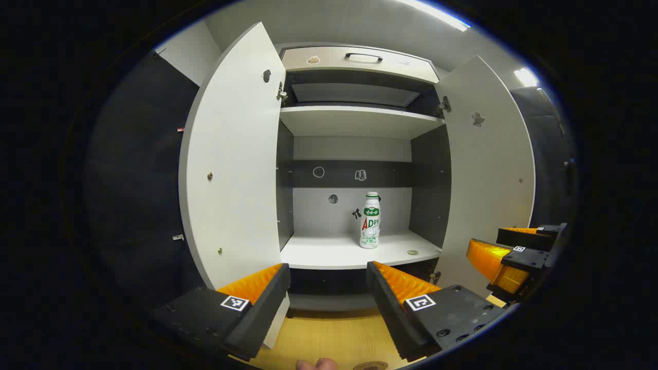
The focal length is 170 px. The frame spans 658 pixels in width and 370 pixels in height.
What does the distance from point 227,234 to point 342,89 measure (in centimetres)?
60.4

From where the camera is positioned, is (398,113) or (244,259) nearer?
(244,259)

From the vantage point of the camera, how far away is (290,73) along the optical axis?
375 mm

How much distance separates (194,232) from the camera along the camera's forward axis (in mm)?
114

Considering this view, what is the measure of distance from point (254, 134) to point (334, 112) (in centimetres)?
24.1

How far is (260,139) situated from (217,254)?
23.1 cm

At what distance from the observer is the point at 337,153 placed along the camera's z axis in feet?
2.087

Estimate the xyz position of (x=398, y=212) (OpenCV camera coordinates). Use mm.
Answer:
(297, 119, 643)

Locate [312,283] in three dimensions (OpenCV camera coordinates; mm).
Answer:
(-61, 412, 519)

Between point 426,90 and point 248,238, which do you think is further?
point 426,90

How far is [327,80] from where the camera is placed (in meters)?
0.436

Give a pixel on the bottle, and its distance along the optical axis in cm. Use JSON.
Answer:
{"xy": [370, 220], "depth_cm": 47.6}

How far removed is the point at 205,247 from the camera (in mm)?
126

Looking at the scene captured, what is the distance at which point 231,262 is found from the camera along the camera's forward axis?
0.168 m

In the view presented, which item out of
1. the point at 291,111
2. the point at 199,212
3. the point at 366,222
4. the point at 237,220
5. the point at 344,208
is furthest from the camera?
the point at 344,208

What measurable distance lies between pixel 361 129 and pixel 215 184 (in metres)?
0.510

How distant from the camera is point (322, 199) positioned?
0.640 meters

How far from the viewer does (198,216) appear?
0.124m
